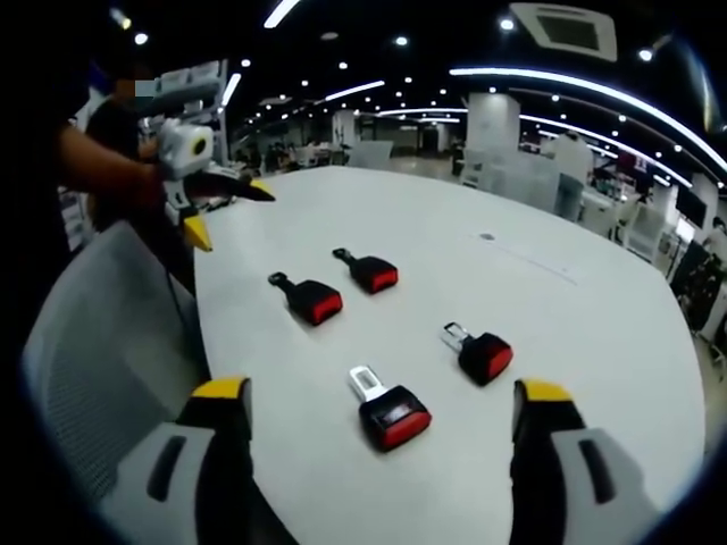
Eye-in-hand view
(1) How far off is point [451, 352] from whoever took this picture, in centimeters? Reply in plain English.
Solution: Point [451, 352] sits 25.4 centimeters from the camera.
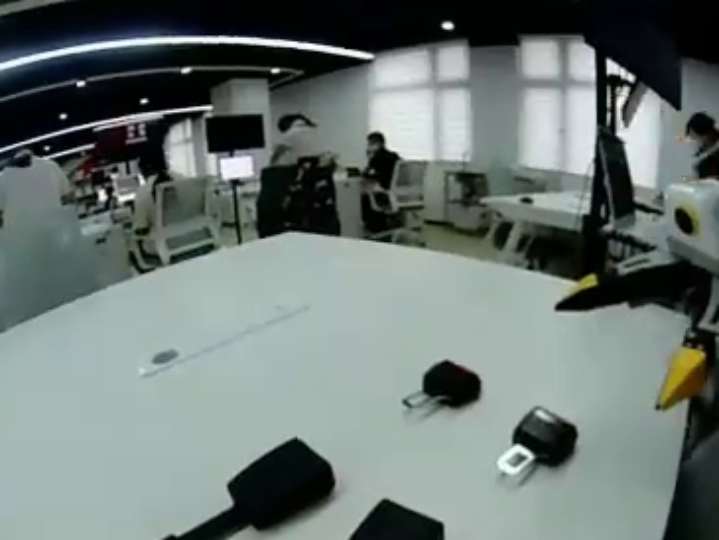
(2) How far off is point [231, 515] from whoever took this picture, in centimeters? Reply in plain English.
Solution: Point [231, 515] sits 25.8 centimeters from the camera.
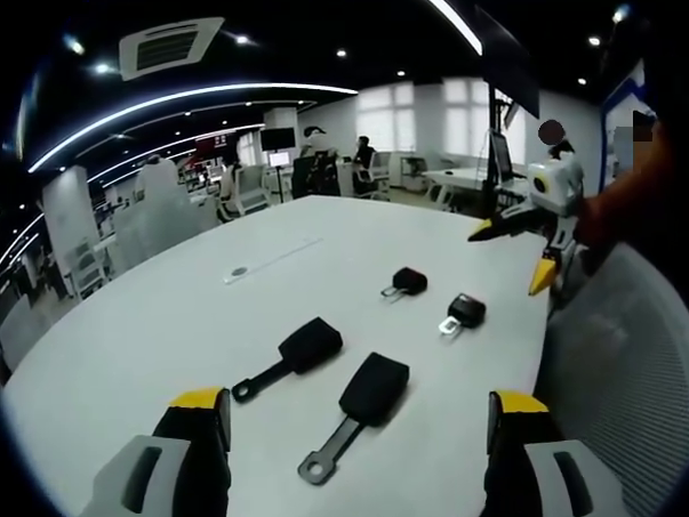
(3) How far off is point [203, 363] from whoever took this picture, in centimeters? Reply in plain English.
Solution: Point [203, 363] sits 29.0 centimeters from the camera.
